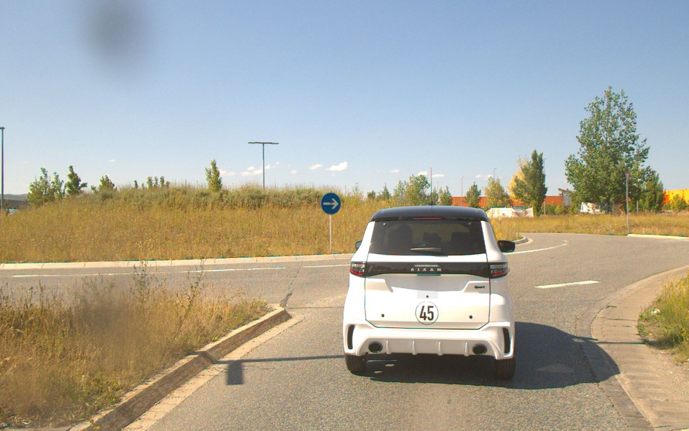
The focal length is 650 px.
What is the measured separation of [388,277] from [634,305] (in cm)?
534

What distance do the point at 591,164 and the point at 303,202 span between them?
124 feet

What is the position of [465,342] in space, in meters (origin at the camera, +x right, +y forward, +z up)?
(0.99, 5.33, -0.99)

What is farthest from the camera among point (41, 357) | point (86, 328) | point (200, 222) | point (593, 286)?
point (200, 222)

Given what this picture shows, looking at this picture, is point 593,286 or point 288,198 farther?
point 288,198

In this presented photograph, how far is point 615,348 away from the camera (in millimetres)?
6723

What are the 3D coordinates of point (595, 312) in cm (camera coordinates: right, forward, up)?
(333, 865, -123)

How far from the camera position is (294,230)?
785 inches

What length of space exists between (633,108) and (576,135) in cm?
506

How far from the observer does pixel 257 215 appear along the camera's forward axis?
862 inches

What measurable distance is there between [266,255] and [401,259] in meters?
11.4

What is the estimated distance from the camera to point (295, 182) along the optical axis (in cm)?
2538

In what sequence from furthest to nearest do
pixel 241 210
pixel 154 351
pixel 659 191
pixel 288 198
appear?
pixel 659 191 > pixel 288 198 > pixel 241 210 > pixel 154 351

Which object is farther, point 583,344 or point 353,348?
point 583,344

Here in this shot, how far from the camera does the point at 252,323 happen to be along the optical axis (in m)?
7.77

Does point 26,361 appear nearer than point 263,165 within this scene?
Yes

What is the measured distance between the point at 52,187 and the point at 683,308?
7471 centimetres

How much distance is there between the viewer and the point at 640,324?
7.92 m

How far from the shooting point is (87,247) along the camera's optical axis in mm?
18574

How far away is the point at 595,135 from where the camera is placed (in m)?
55.8

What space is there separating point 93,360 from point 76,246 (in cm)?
1134

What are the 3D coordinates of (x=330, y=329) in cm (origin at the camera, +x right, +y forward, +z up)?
(-17, 770, -128)

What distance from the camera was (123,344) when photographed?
5620 millimetres
